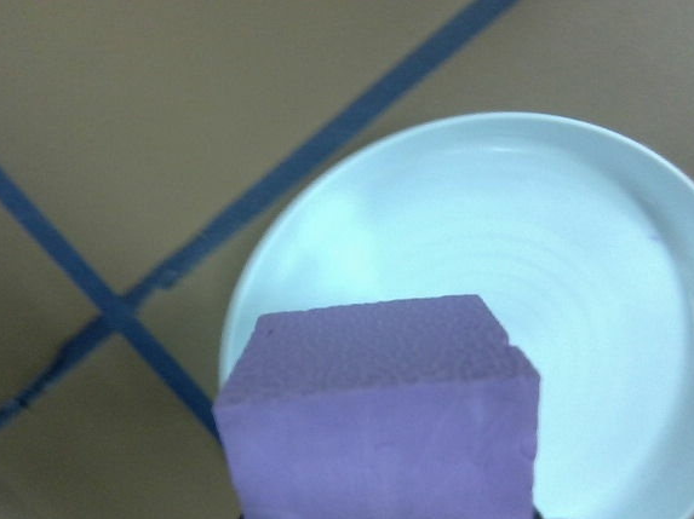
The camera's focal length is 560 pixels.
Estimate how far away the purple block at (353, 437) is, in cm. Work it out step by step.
Actual size ~ 6.0 cm
Edges: (222, 437), (537, 437)
Size in the image = 537 - 222 = 315 px
Distance from the camera = focal length * actual size / size in the image = 560 * 6.0 / 315 = 10.7 cm
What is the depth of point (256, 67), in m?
0.199
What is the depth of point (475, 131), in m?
0.194
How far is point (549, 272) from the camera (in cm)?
20.6
